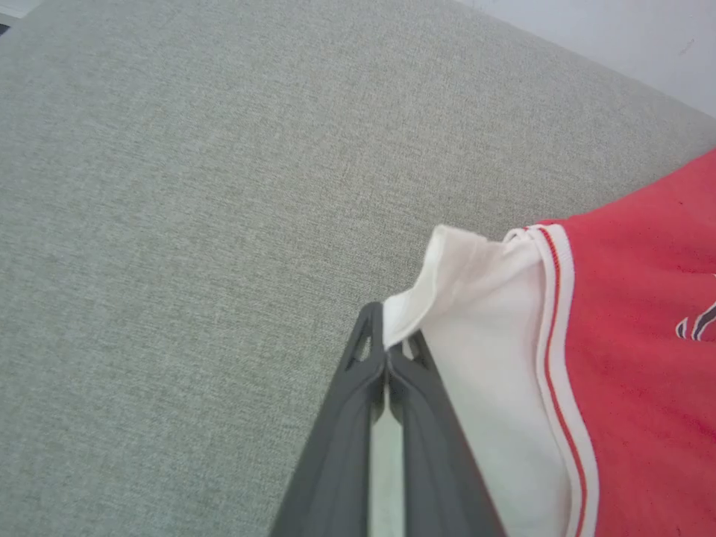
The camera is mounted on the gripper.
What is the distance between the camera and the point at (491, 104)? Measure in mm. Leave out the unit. 234
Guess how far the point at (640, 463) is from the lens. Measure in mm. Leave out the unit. 141
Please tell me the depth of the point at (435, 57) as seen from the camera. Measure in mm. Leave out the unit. 253
